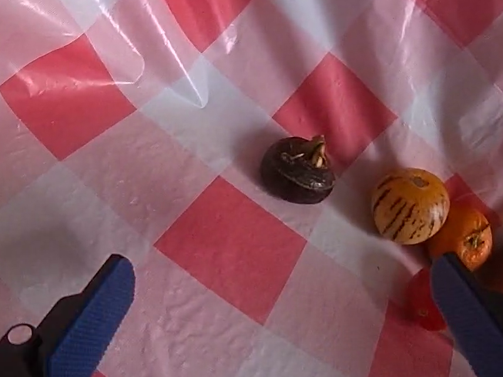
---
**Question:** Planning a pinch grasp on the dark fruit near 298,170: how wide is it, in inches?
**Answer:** 1.5 in

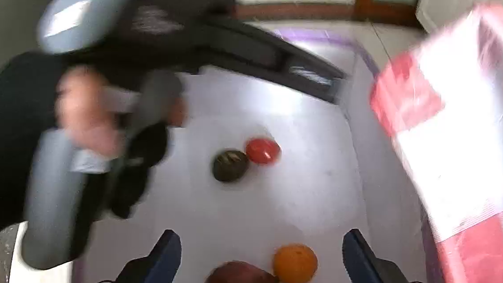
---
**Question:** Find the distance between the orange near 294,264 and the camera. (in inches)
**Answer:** 10.0 in

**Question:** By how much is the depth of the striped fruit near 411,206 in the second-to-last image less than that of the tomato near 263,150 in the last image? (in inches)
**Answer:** 5.4 in

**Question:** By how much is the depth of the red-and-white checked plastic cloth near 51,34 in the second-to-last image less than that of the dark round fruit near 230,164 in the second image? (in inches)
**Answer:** 7.1 in

